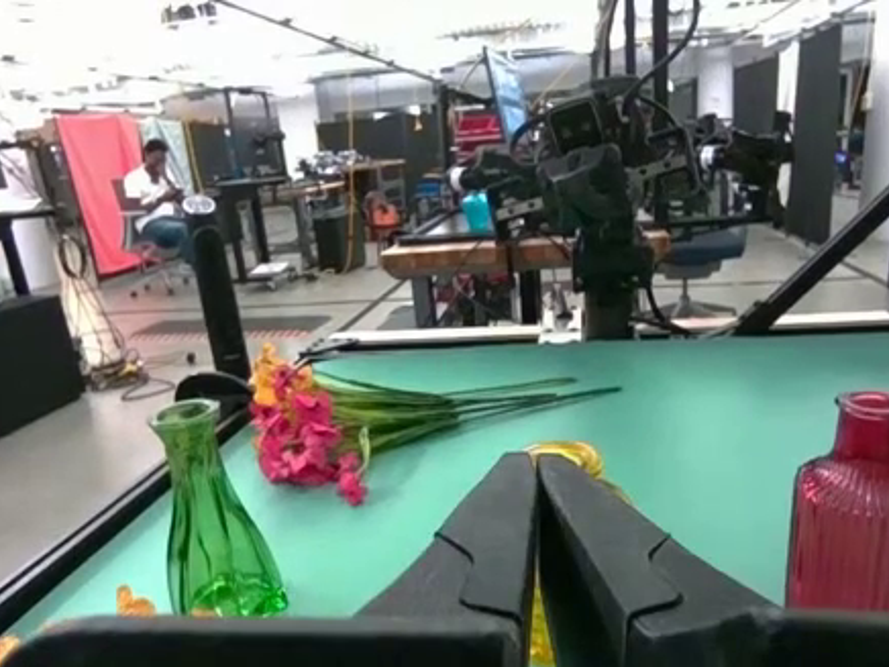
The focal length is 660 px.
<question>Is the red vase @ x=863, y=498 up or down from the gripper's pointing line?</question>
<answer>For pointing at the red vase @ x=863, y=498, the required vertical shift in gripper coordinates is down.</answer>
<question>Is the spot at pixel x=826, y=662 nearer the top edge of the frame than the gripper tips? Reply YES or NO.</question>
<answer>NO.</answer>
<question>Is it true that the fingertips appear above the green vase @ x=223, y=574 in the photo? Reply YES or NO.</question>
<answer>YES.</answer>
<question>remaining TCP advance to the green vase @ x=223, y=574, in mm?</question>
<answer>About 215 mm along the axis.</answer>
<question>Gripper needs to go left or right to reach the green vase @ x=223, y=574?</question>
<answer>Hmm, left.</answer>
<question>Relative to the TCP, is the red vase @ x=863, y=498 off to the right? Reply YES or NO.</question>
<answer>YES</answer>
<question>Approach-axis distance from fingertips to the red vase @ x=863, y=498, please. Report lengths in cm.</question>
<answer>Roughly 15.3 cm ahead of the tips.</answer>
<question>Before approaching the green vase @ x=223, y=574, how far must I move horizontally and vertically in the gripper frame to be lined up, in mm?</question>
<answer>Go 157 mm to the left and 180 mm down.</answer>
